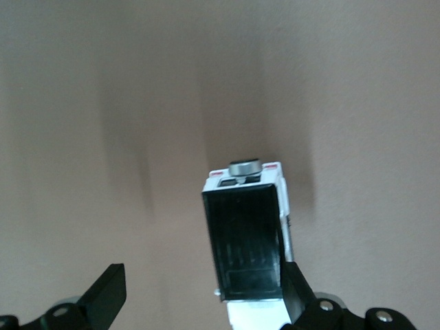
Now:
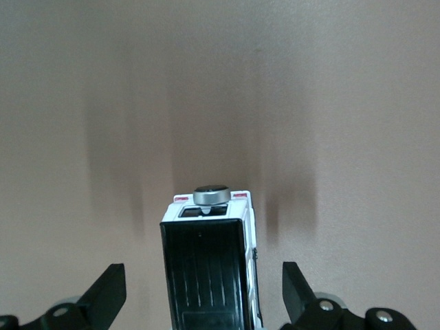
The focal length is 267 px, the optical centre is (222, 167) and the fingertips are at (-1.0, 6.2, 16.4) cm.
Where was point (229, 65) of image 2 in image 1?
[252, 46]
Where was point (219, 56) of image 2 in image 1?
[242, 39]
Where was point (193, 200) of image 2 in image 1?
[228, 172]
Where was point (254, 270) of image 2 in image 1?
[288, 234]
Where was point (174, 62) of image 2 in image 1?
[200, 48]
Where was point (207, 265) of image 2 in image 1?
[246, 228]
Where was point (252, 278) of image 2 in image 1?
[287, 241]
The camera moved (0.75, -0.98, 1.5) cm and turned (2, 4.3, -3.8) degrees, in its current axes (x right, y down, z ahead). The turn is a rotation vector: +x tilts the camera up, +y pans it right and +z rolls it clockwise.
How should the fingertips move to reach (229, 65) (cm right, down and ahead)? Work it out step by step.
In image 1: (252, 46)
Lens distortion: small
With the camera's turn undone = (252, 46) rotated by (-2, -4.3, 3.8) degrees = (239, 59)
Disparity in x = 239 - 229 = 10 px
Pixels from centre = 239 - 222 = 17 px
Depth = (focal length * move right - pixels from centre * move ahead) / disparity = (267 * 0.75 - 17 * 1.5) / 10 = (200.25 - 25.5) / 10 = 174.75 / 10 = 17.5 cm
Right of the camera = (x - centre x) * depth / focal length = (229 - 222) * 17.5 / 267 = 0.5 cm
Down from the camera = (y - centre y) * depth / focal length = (65 - 167) * 17.5 / 267 = -6.7 cm
Offset = (right, down, depth) - fingertips = (0.5, -6.7, 17.5) - (-1.0, 6.2, 16.4) = (1.5, -12.9, 1.1) cm
Is that point where the fingertips would close? no
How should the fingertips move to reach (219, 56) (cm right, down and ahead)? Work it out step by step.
In image 1: (242, 39)
Lens distortion: small
With the camera's turn undone = (242, 39) rotated by (-2, -4.3, 3.8) degrees = (230, 52)
Disparity in x = 230 - 219 = 11 px
Pixels from centre = 230 - 222 = 8 px
Depth = (focal length * move right - pixels from centre * move ahead) / disparity = (267 * 0.75 - 8 * 1.5) / 11 = (200.25 - 12) / 11 = 188.25 / 11 = 17.1 cm
Right of the camera = (x - centre x) * depth / focal length = (219 - 222) * 17.1 / 267 = -0.2 cm
Down from the camera = (y - centre y) * depth / focal length = (56 - 167) * 17.1 / 267 = -7.1 cm
Offset = (right, down, depth) - fingertips = (-0.2, -7.1, 17.1) - (-1.0, 6.2, 16.4) = (0.8, -13.3, 0.7) cm
Is that point where the fingertips would close? no
